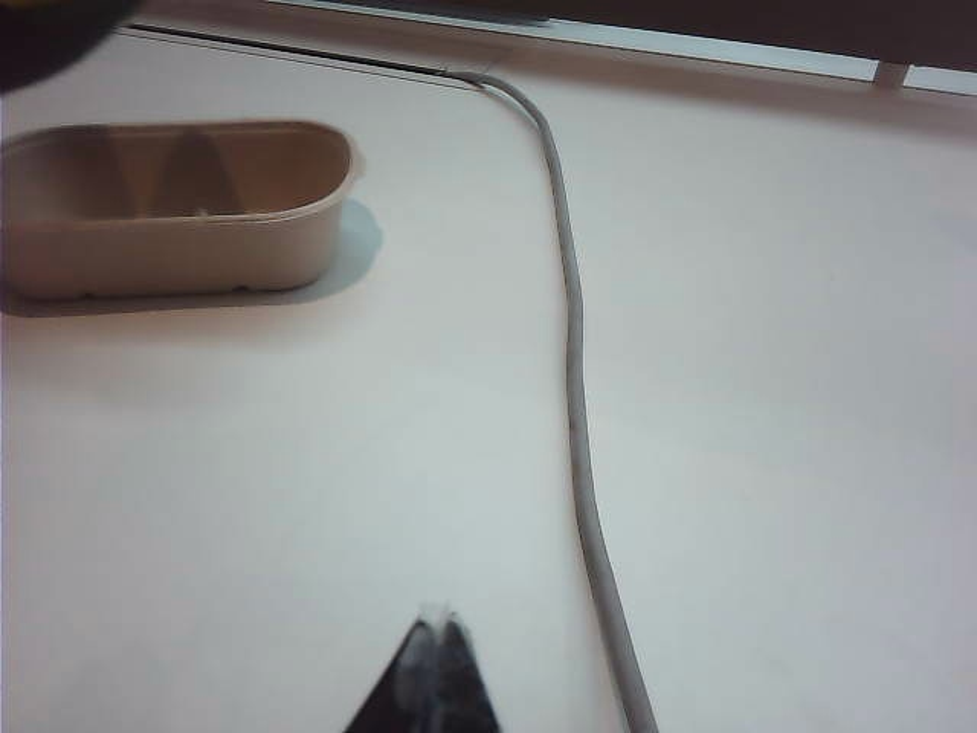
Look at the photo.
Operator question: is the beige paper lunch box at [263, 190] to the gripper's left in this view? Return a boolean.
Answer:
True
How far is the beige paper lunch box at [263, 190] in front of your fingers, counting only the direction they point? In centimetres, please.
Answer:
About 31.3 centimetres.
